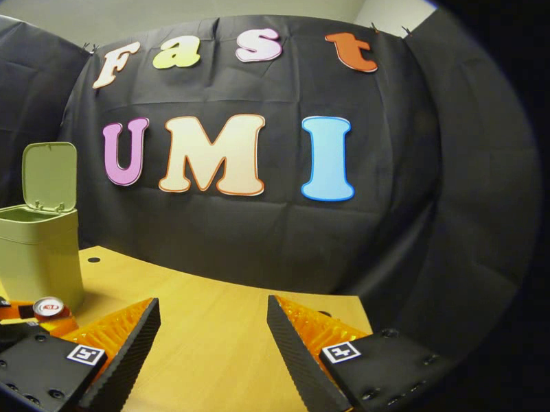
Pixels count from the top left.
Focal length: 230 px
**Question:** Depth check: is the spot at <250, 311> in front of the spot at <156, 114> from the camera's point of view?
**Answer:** yes

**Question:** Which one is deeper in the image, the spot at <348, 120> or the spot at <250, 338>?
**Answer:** the spot at <348, 120>

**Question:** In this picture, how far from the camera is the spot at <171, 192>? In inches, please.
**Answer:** 27.8 inches

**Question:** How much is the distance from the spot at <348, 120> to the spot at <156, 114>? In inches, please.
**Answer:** 28.3 inches

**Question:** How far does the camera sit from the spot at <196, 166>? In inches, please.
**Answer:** 27.5 inches

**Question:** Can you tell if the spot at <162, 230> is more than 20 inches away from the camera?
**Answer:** yes

